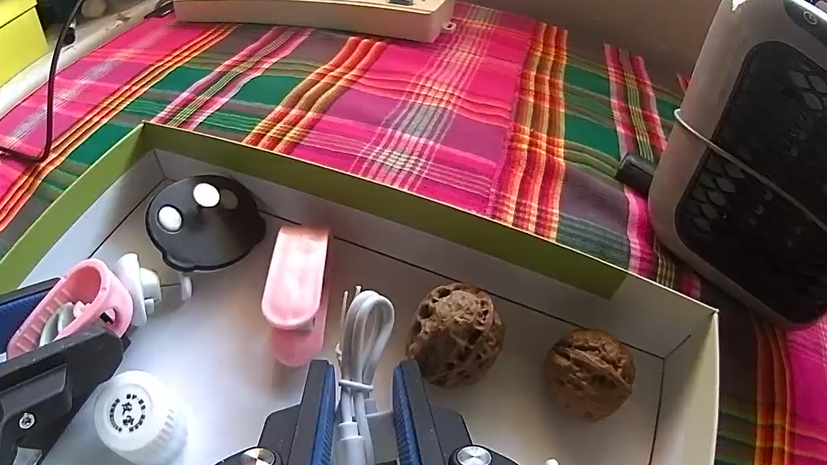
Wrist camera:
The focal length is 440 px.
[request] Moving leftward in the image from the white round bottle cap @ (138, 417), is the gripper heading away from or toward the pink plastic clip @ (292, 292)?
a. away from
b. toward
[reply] a
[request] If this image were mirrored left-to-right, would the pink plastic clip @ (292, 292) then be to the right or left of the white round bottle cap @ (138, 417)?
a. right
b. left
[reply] b
